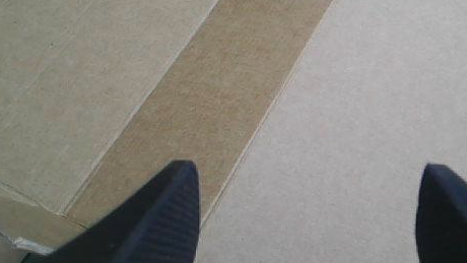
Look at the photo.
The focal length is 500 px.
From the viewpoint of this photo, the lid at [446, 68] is 34.8 cm away.
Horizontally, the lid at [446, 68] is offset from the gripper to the right.
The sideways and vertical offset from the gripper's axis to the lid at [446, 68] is 9.7 cm to the right and 5.1 cm down.
